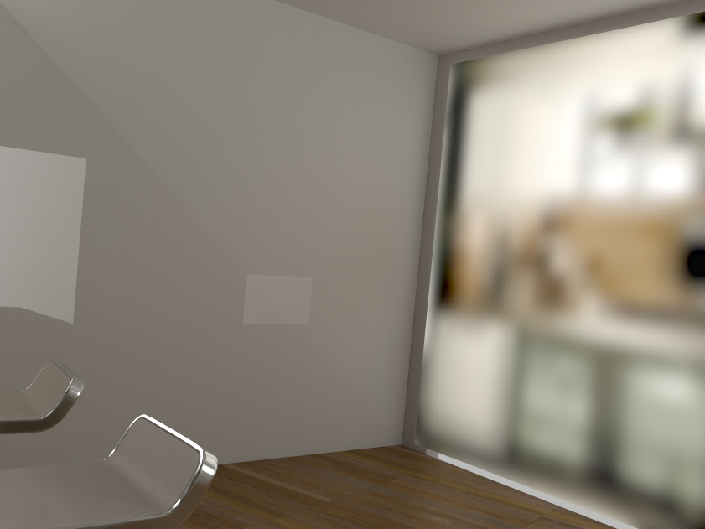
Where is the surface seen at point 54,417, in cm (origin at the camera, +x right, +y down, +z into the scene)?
(-85, 43, 216)

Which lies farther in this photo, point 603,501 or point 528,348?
point 528,348

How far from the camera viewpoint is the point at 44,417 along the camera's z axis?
7.06ft

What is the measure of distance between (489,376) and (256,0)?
265cm

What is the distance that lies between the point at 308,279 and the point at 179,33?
163 cm

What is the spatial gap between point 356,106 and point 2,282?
235 cm

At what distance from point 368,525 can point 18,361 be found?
1881mm

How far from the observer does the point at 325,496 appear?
13.0 feet

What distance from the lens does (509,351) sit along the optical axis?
4.48 m

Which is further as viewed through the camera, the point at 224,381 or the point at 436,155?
the point at 436,155

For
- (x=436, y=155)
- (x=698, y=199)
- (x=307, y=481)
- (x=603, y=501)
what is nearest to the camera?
(x=698, y=199)

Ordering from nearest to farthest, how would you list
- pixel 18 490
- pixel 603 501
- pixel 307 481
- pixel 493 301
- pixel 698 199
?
1. pixel 18 490
2. pixel 698 199
3. pixel 603 501
4. pixel 307 481
5. pixel 493 301

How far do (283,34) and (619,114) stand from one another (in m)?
2.01

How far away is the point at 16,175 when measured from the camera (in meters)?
3.64

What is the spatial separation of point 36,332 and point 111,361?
0.41 meters

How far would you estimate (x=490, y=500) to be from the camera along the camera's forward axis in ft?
13.6

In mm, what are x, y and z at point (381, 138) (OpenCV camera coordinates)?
(197, -840, 4952)

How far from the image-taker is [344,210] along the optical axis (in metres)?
4.81

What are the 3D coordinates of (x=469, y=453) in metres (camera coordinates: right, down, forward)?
(0.74, 1.19, 4.68)

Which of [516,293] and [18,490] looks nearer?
[18,490]

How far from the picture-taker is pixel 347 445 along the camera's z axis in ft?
16.2

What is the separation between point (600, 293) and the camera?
3.99 m

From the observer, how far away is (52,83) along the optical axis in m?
3.71
